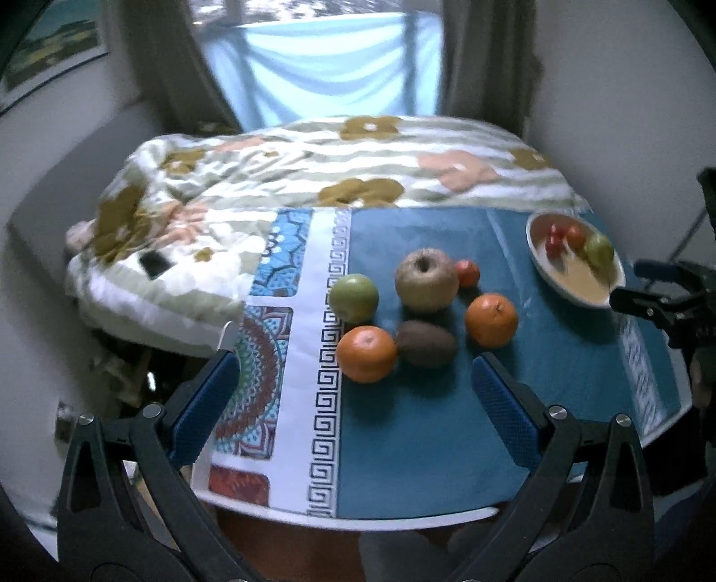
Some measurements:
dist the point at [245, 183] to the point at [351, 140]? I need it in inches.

~18.2 inches

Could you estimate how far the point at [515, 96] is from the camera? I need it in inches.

~44.0 inches

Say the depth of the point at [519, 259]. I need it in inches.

~14.2 inches

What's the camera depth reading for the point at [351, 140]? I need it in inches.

~41.0 inches

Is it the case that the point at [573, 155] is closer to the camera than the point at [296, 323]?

No

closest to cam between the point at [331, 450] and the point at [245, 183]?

The point at [331, 450]

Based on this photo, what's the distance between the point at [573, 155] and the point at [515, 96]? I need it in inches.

~20.5 inches

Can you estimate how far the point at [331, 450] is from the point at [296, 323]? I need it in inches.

~6.0 inches

